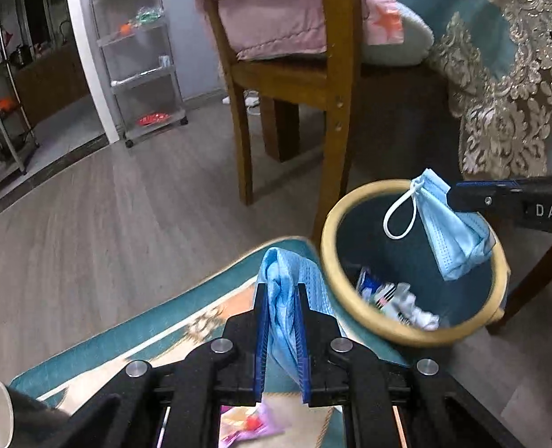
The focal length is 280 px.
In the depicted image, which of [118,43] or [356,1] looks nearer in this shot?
[356,1]

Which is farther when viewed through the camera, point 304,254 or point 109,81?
point 109,81

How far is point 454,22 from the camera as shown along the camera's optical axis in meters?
0.262

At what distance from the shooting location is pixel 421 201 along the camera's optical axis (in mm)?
193

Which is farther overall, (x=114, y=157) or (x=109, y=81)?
(x=114, y=157)

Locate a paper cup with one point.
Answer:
[0, 415]

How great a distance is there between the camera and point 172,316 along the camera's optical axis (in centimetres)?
30.0

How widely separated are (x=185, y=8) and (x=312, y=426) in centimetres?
166.3

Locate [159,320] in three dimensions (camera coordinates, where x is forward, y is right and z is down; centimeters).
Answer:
(29.7, -14.2, 11.6)

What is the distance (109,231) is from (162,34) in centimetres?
100.2

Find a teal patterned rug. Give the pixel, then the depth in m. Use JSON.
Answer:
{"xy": [178, 328], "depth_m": 0.291}

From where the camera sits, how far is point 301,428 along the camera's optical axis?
0.680 ft

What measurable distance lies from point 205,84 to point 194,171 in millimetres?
796

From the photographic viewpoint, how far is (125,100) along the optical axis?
1176mm

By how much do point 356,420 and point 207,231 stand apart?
71.2cm

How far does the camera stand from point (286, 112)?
2.652ft

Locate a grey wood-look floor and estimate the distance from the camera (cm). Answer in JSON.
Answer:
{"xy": [106, 225], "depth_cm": 78.9}

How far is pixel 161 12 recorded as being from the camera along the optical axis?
870 mm

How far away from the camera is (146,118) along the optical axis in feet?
3.993

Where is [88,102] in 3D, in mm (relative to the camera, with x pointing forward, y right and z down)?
(2281, -2074, -1345)
